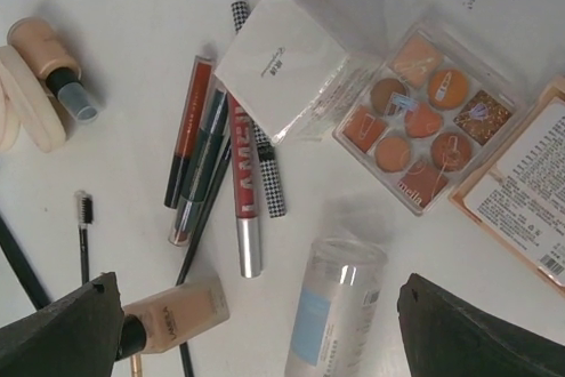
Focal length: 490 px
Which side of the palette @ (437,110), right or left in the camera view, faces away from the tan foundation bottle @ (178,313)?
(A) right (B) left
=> (A)
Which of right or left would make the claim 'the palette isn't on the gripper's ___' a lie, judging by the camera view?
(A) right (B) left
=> (A)
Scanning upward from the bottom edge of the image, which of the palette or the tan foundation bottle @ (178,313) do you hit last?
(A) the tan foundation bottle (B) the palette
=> (B)
